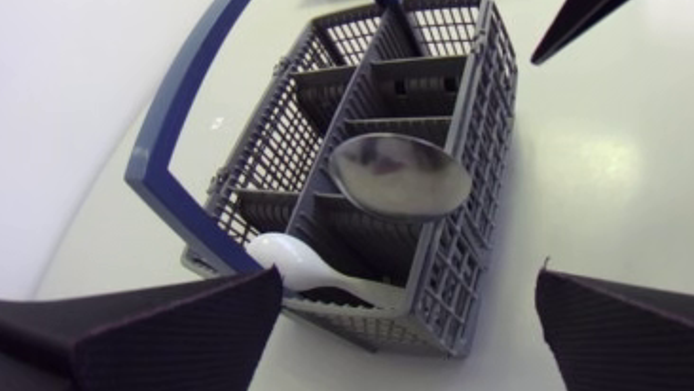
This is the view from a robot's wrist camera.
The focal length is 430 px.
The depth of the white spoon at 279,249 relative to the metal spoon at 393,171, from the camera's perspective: farther.
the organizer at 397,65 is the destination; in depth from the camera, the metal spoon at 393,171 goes farther
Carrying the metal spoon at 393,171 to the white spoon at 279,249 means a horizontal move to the left in the frame.
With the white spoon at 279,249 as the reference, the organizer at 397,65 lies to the right in the picture.
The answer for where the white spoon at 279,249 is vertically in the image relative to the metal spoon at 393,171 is down.
